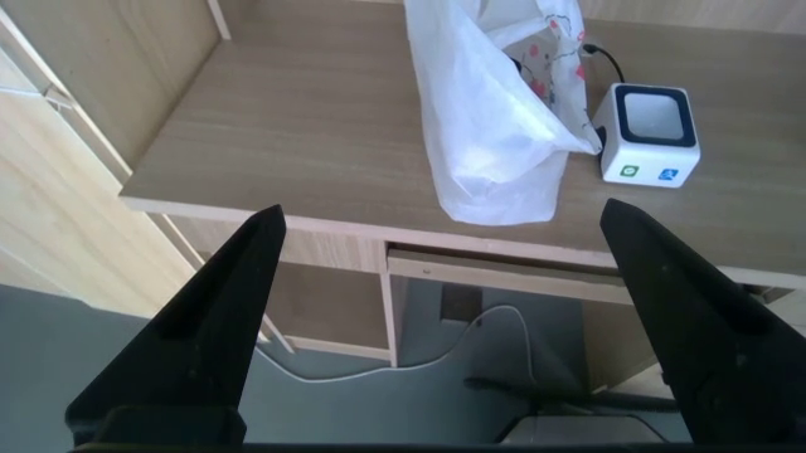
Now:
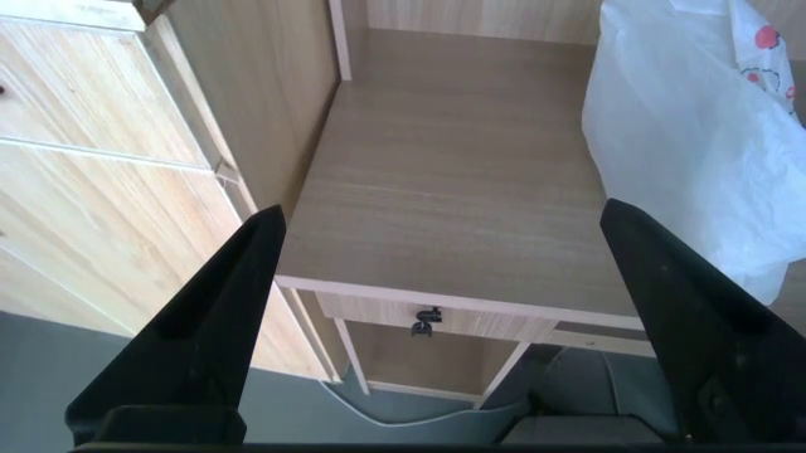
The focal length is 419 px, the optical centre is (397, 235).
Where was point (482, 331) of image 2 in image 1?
[332, 260]
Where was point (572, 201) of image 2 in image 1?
[401, 138]
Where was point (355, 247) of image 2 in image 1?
[195, 174]
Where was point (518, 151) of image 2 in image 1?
[365, 98]
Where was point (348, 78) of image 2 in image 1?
[227, 37]
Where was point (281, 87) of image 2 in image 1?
[130, 33]
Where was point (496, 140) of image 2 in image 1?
[348, 89]
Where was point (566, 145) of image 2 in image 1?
[411, 93]
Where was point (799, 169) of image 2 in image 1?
[491, 74]
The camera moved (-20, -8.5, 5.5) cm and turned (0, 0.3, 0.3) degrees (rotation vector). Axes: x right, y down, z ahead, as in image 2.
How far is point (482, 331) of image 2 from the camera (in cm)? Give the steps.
In image 1: (332, 260)
Lens distortion: small
With the camera's turn undone = (332, 260) rotated by (0, -0.3, -0.3) degrees = (330, 260)
Shift in x = 330 - 482 = -152 px
Pixels from centre = 330 - 397 = -67 px
Depth = (focal length * move right - pixels from centre * move ahead) / shift = (419 * (-20) - (-67) * 5.5) / (-152) = (-8380 - (-368.5)) / (-152) = -8011.5 / (-152) = 52.7 cm
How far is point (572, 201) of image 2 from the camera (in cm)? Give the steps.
In image 1: (401, 138)
Lens distortion: small
With the camera's turn undone = (401, 138) rotated by (0, -0.3, -0.3) degrees = (398, 138)
Shift in x = 398 - 572 = -174 px
Pixels from centre = 398 - 397 = 1 px
Depth = (focal length * move right - pixels from centre * move ahead) / shift = (419 * (-20) - 1 * 5.5) / (-174) = (-8380 - 5.5) / (-174) = -8385.5 / (-174) = 48.2 cm
